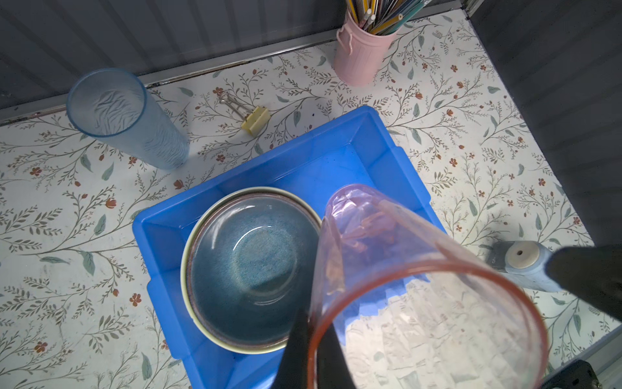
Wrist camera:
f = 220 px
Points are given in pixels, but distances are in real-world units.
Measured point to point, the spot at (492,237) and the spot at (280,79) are 50 cm apart.
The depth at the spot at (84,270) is 33 cm.
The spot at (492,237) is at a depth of 42 cm.
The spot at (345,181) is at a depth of 41 cm.
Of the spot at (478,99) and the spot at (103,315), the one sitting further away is the spot at (478,99).
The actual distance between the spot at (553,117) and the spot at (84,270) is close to 95 cm.
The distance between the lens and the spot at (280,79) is 44 cm.
